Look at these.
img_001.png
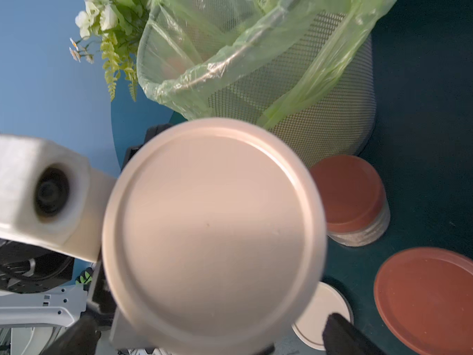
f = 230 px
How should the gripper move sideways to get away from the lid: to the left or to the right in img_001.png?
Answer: left
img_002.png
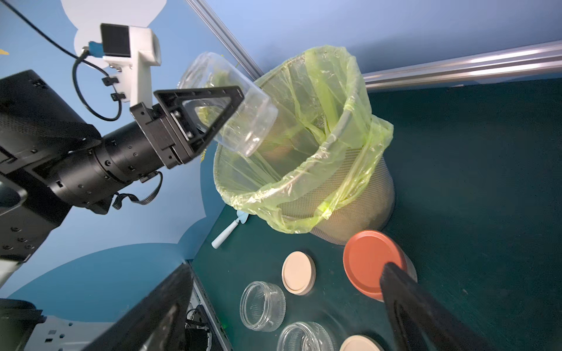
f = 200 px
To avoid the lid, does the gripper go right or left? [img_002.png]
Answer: left
